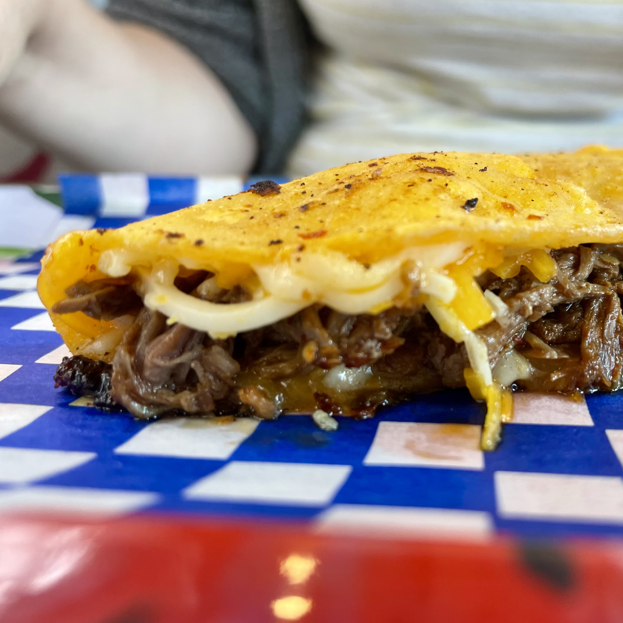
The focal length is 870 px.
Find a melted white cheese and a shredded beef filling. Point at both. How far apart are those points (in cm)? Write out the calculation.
Melted white cheese: pixel (292, 287), depth ≈ 16.3 cm
Shredded beef filling: pixel (396, 346), depth ≈ 17.5 cm
Offset across the image ≈ 2.2 cm
Depth offset = 17.5 - 16.3 = 1.2 cm
Straight-line distance = √(offset across the image² + depth offset²) = √(2.2² + 1.2²) = 2.5 cm
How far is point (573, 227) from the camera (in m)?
0.175
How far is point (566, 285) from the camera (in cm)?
18.6
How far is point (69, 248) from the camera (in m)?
0.177
